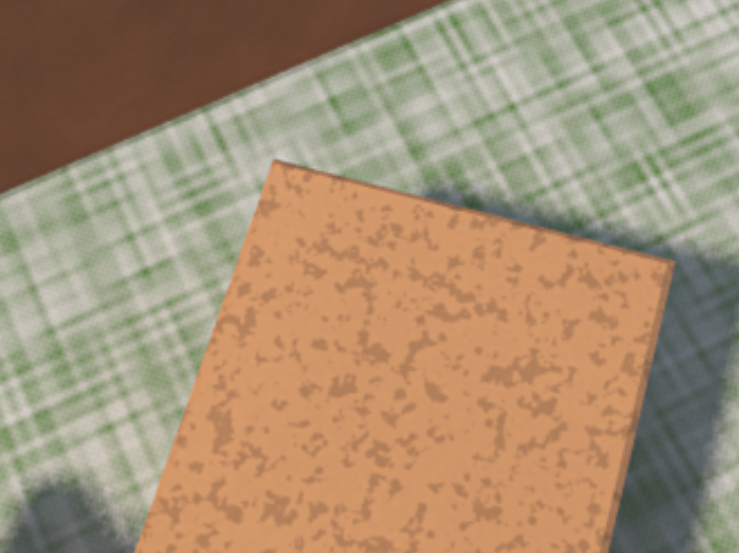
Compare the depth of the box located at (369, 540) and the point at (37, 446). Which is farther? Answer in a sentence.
Of the box located at (369, 540) and the point at (37, 446), the more remote from the camera is the point at (37, 446).
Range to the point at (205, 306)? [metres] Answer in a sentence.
The camera is separated from the point at (205, 306) by 0.153 meters.
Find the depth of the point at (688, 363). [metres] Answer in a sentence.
From the lens, the point at (688, 363) is about 0.147 meters away.
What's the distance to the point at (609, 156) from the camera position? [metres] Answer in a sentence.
As far as I can tell, the point at (609, 156) is 0.158 meters from the camera.
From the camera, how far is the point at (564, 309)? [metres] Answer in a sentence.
Looking through the camera, the point at (564, 309) is about 0.117 meters away.
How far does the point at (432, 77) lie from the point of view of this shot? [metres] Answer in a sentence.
The scene depth at the point at (432, 77) is 0.163 meters.
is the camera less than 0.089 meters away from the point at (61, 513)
No.
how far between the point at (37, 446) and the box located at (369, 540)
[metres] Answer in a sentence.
Between the point at (37, 446) and the box located at (369, 540), the distance is 0.055 meters.
